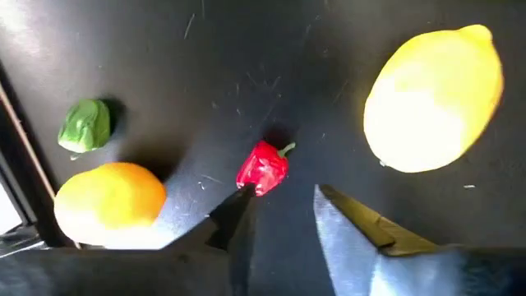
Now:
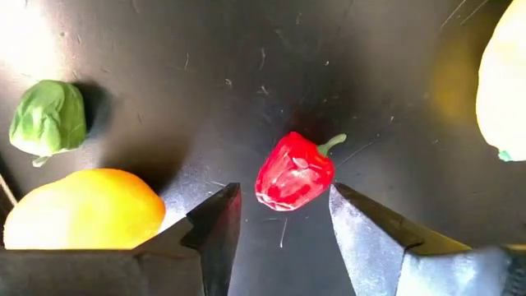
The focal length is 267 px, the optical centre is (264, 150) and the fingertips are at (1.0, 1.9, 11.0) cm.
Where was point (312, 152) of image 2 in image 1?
[274, 155]
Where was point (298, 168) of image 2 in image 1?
[263, 166]
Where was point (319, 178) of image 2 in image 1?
[277, 172]
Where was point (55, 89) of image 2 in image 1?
[91, 105]
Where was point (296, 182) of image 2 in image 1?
[262, 175]
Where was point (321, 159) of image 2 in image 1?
[279, 160]
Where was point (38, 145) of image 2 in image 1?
[77, 145]
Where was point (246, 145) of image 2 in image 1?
[227, 148]
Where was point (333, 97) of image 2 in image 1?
[284, 119]
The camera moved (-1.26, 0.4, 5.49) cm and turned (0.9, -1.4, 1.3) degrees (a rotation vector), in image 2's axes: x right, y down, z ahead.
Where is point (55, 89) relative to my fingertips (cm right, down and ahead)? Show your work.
Same point in image 1: (91, 105)
Lens distortion: small
Corrected for the turn = (91, 105) rotated by (-0.9, 1.4, -1.3) degrees = (100, 114)
Disparity in x = 100 − 55 = 45 px
Pixels from centre = 100 − 264 = -164 px
Depth = (focal length × move right − pixels from centre × move ahead) / disparity = (267 × (-1.26) − (-164) × 5.49) / 45 = (-336.42 − (-900.36)) / 45 = 563.94 / 45 = 12.5 cm
Right of the camera = (x − centre x) × depth / focal length = (55 − 264) × 12.5 / 267 = -9.8 cm
Down from the camera = (y − centre y) × depth / focal length = (89 − 150) × 12.5 / 267 = -2.9 cm
Offset = (right, down, depth) − fingertips = (-9.8, -2.9, 12.5) − (1.0, 1.9, 11.0) = (-10.8, -4.8, 1.5) cm
Between the fingers? no
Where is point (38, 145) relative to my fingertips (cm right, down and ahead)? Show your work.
Same point in image 1: (77, 145)
Lens distortion: small
Corrected for the turn = (77, 145) rotated by (-0.9, 1.4, -1.3) degrees = (87, 153)
Disparity in x = 87 − 38 = 49 px
Pixels from centre = 87 − 264 = -177 px
Depth = (focal length × move right − pixels from centre × move ahead) / disparity = (267 × (-1.26) − (-177) × 5.49) / 49 = (-336.42 − (-971.73)) / 49 = 635.31 / 49 = 13.0 cm
Right of the camera ≈ -11.2 cm
Down from the camera ≈ -0.2 cm
Offset = (right, down, depth) − fingertips = (-11.2, -0.2, 13.0) − (1.0, 1.9, 11.0) = (-12.2, -2.1, 2.0) cm
Between the fingers? no
